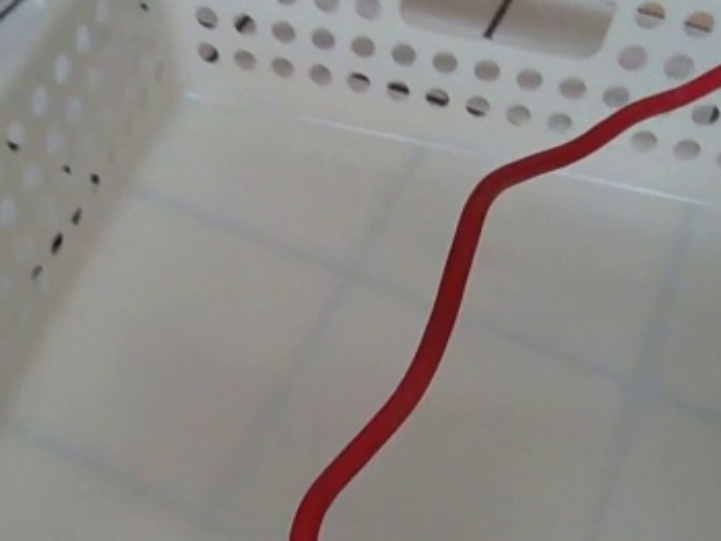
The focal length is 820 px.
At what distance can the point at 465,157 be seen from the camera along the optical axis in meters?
0.318

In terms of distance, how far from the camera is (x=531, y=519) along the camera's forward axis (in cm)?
23.2

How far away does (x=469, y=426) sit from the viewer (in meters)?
0.249

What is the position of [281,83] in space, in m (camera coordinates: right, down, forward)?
(-0.031, -0.071, 0.319)

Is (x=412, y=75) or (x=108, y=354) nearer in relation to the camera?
(x=108, y=354)

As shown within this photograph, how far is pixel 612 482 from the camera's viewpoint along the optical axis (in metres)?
0.241

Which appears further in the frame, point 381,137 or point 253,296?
point 381,137

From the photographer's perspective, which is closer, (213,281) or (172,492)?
(172,492)

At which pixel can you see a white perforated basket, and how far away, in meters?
(486, 5), 0.299 meters

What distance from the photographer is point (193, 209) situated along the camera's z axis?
294 mm

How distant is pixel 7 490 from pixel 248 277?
104 mm

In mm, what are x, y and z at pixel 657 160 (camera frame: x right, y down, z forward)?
(105, -38, 305)

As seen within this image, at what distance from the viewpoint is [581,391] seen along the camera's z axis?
260 millimetres

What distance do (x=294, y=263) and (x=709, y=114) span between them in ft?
0.487

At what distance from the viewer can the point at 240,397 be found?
0.815 ft

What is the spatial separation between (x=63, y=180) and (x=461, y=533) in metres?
0.160

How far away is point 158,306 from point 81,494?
0.069 m

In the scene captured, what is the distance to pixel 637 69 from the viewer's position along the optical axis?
28.7cm
